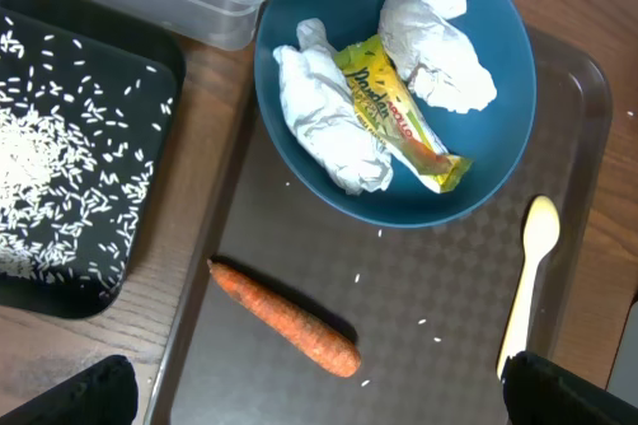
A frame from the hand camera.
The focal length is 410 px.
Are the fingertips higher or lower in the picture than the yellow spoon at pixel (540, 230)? lower
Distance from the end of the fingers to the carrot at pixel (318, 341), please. 199 mm
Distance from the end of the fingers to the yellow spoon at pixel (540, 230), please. 317 mm
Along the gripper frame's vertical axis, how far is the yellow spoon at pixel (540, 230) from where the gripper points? down by 82 mm
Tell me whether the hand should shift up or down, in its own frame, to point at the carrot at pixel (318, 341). down
